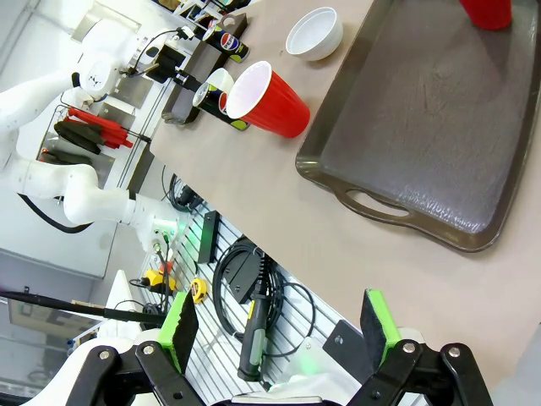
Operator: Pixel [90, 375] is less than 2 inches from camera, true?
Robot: No
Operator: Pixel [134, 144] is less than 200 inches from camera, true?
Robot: Yes
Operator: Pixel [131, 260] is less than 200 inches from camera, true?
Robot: Yes
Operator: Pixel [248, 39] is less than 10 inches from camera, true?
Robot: No
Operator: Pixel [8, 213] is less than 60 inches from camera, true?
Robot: No
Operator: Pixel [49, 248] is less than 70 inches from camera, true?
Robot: No
